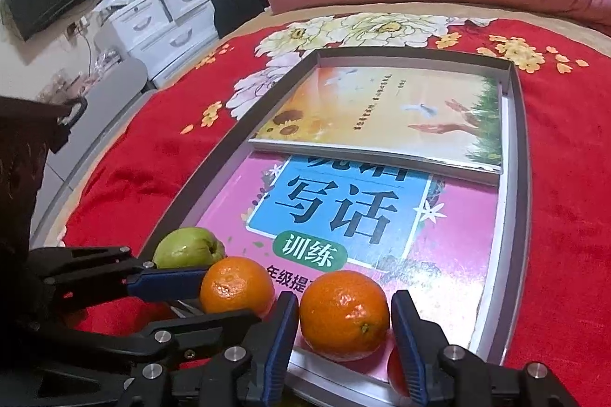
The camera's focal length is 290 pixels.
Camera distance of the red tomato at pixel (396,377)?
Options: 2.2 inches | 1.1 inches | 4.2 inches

4.2 inches

